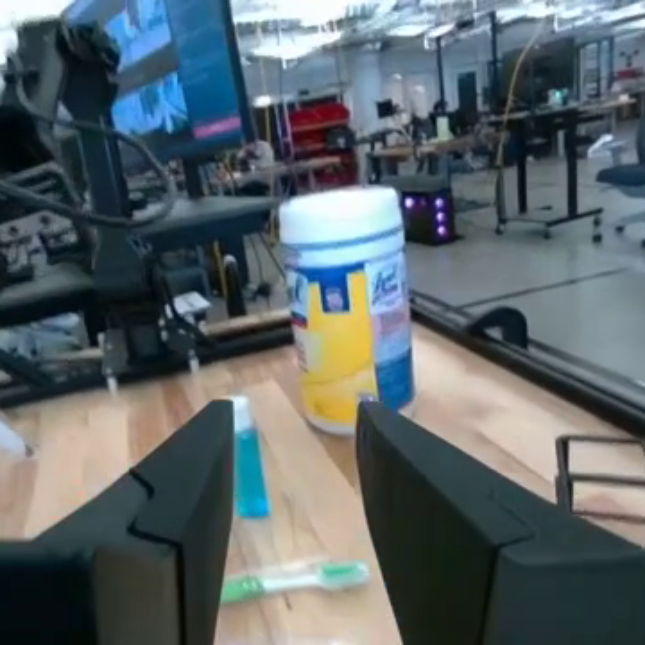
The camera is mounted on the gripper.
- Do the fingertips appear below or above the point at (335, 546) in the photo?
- above
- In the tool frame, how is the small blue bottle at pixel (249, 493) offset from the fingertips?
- 4mm to the left, 219mm down, 272mm forward
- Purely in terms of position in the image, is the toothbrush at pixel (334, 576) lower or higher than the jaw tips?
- lower
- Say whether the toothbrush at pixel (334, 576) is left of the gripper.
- no
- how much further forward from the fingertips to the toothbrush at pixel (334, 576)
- 193mm
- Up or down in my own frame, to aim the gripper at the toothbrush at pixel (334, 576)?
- down
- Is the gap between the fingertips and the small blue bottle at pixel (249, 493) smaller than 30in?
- yes
